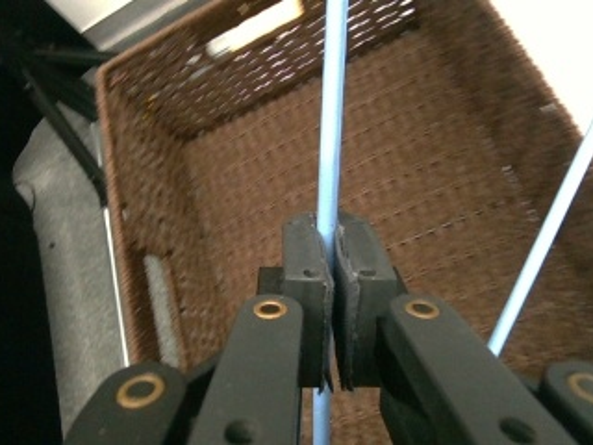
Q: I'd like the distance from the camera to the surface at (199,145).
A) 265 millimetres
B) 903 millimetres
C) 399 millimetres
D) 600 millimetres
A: C
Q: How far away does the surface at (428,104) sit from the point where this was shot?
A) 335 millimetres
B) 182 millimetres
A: A
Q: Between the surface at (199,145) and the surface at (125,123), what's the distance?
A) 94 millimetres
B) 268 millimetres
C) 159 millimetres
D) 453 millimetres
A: A
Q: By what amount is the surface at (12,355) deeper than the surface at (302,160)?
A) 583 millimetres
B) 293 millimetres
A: A
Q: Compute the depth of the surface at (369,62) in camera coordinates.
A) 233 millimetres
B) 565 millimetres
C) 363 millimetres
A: C
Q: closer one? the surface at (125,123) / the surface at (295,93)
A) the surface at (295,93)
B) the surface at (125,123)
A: B
